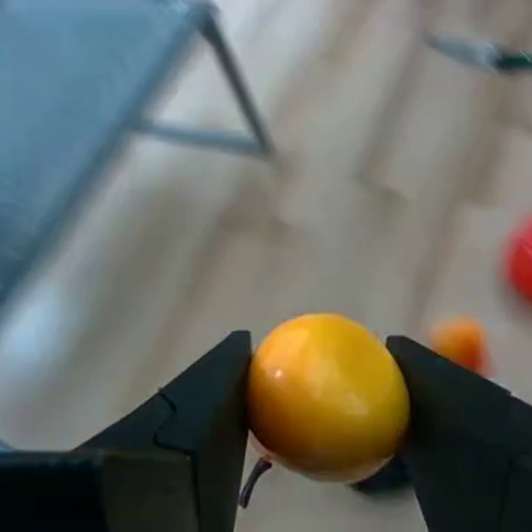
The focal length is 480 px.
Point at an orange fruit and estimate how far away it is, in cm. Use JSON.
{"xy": [328, 399], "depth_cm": 7.4}
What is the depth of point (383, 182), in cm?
36.2
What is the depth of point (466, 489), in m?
0.070
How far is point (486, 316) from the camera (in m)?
0.292
